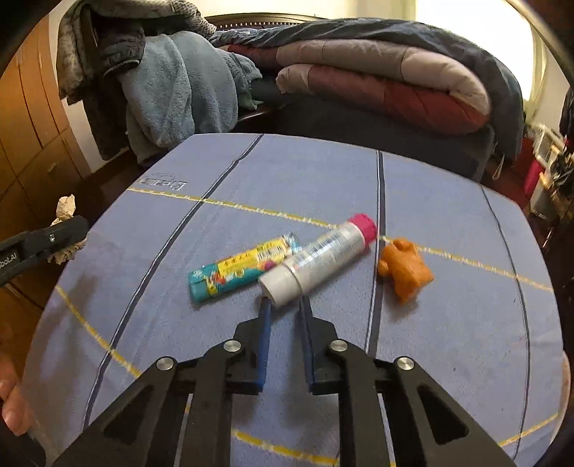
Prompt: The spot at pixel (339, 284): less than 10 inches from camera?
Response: yes

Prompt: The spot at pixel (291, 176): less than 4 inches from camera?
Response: no

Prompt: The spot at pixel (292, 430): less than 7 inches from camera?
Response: yes

